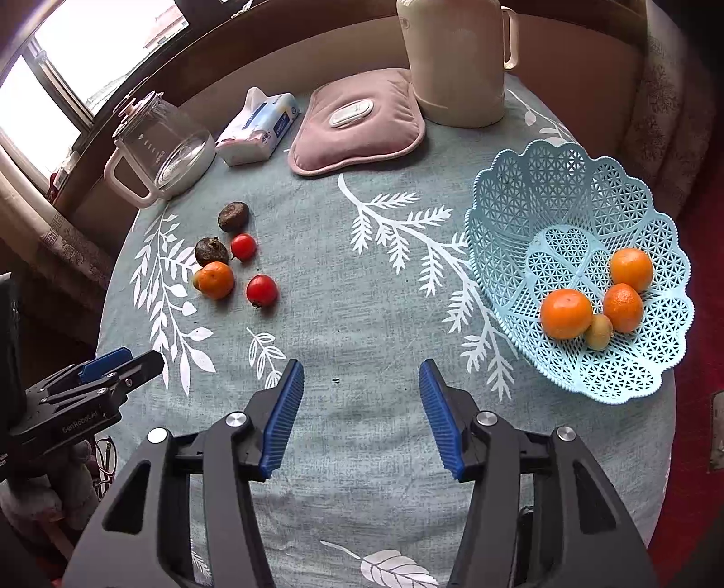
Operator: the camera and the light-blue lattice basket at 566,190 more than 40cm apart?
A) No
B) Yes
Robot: A)
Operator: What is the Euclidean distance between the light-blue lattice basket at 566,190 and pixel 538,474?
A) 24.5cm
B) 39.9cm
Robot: A)
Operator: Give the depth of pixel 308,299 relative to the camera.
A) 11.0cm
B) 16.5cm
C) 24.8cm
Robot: C)
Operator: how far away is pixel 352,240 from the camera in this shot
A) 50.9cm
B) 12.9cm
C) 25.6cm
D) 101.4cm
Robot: C)
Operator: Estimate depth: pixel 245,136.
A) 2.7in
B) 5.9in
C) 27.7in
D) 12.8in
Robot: D)
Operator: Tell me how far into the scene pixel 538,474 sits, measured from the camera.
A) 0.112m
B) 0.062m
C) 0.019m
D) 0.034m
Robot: B)
